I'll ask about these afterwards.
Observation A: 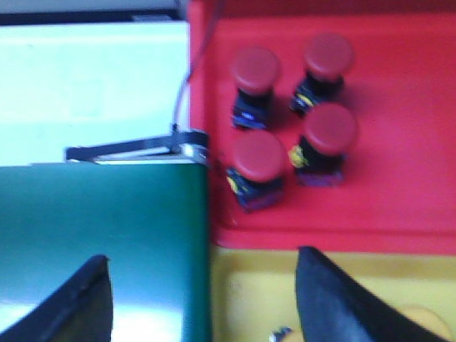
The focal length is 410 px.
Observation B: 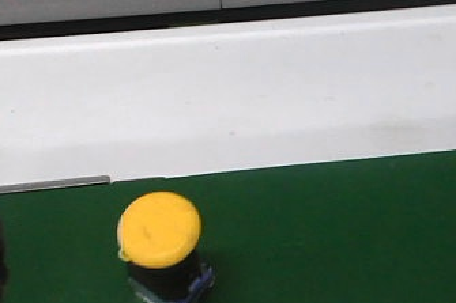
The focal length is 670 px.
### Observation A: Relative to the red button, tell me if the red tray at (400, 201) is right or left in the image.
right

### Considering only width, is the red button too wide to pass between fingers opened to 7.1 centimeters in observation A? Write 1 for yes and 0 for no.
0

